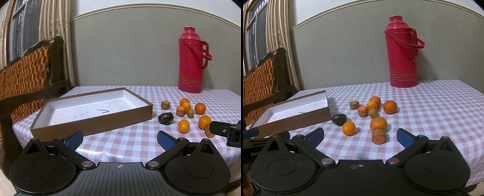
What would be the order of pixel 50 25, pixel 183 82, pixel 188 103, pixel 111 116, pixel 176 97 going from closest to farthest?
1. pixel 111 116
2. pixel 188 103
3. pixel 176 97
4. pixel 183 82
5. pixel 50 25

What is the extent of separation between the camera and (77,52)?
0.720 meters

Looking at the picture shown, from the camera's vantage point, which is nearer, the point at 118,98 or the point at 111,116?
the point at 111,116

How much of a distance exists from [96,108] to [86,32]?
1.973ft

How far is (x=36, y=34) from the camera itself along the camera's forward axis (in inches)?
32.81

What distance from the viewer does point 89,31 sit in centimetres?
64.3

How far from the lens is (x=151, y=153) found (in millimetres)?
194

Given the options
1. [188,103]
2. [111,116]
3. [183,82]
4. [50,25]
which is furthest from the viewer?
[50,25]

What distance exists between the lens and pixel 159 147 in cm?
20.5

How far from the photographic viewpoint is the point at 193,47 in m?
0.402

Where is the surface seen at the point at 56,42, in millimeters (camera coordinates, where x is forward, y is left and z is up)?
(588, 428, 414)

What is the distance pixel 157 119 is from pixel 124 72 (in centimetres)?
46.9

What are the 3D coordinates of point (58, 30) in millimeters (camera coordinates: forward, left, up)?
(613, 462, 550)

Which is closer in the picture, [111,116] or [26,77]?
[111,116]

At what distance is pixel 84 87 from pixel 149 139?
0.601 metres

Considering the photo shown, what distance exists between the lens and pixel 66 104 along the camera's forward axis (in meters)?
0.406

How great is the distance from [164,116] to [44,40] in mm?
922

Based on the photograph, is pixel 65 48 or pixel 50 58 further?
pixel 65 48

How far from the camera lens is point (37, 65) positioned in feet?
1.974

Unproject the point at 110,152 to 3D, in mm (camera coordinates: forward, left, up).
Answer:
(205, 20, -94)

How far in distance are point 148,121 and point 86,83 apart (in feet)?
2.037

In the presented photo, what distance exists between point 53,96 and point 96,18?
0.594m

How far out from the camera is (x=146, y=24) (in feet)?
1.824
